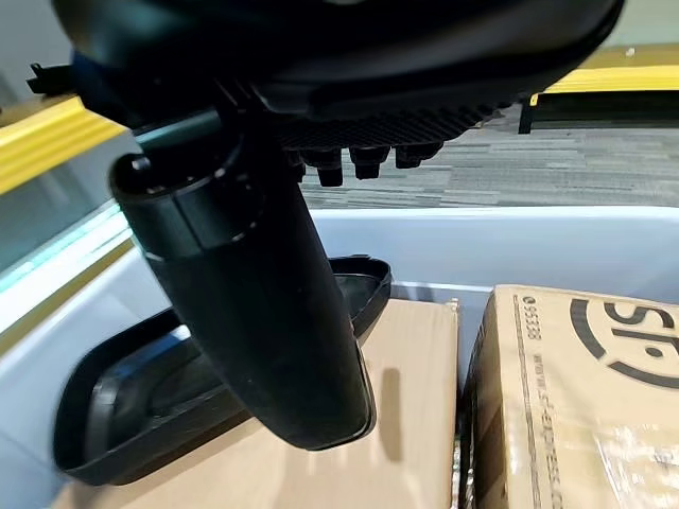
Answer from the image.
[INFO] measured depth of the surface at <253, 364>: 0.07 meters
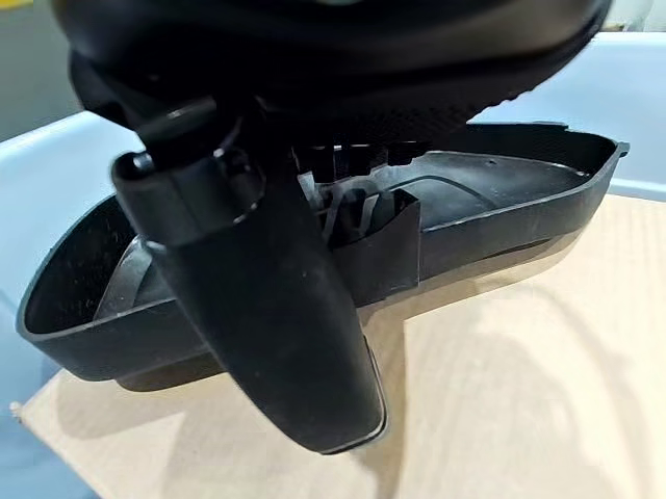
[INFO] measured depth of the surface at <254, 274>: 0.06 meters
